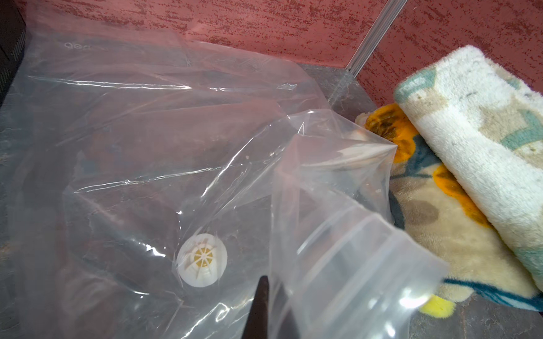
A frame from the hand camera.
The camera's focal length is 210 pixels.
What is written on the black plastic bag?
The plastic bag is clear rather than black, and no writing can be made out on it.
Can you tell how far the blanket at [477, 150] is from the camera (cm)? Digits only.
22.7
Could you tell me how far apart point [92, 288] and the blanket at [477, 150] really are (cm)? Digits only.
41.5
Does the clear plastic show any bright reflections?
Yes, light glints off its folds and creases in several places.
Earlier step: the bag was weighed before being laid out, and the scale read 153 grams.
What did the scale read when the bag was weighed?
153 grams
Quick one: point [160, 261] or point [69, 50], which is farther out from the camera?
point [69, 50]
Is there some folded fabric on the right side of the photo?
Yes, there is.
